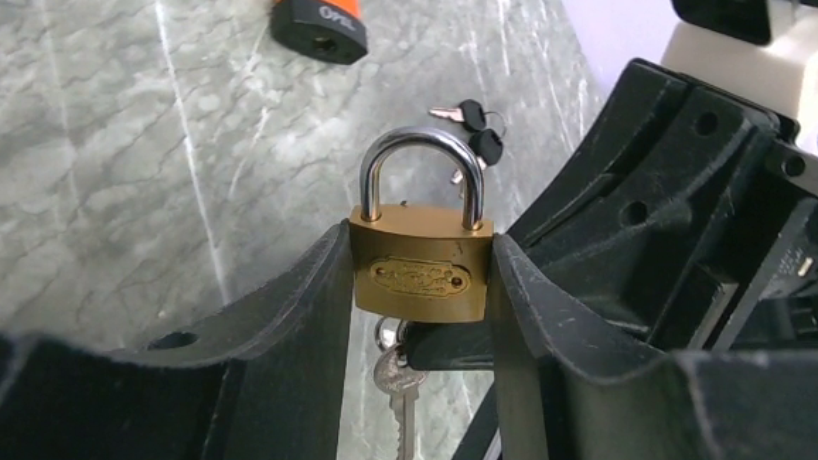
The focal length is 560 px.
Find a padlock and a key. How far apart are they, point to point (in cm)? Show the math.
Padlock: pixel (421, 256), depth ≈ 14.0 cm
Key: pixel (469, 112), depth ≈ 36.6 cm
Gap in the image plane ≈ 6.7 cm
Depth gap = 36.6 - 14.0 = 22.6 cm
Straight-line distance = sqrt(gap in the image plane^2 + depth gap^2) = sqrt(6.7^2 + 22.6^2) = 23.6 cm
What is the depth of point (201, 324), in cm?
8.0
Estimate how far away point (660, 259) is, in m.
0.178
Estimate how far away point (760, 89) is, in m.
0.176
